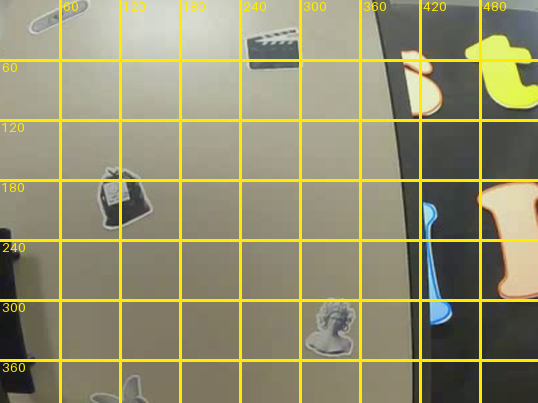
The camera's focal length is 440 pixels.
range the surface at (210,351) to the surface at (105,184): 6.6 inches
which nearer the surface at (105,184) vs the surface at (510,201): the surface at (105,184)
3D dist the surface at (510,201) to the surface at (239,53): 30.0 inches
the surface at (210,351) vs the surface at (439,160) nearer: the surface at (210,351)
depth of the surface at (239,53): 13.5 inches
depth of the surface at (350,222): 12.9 inches
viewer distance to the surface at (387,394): 12.1 inches
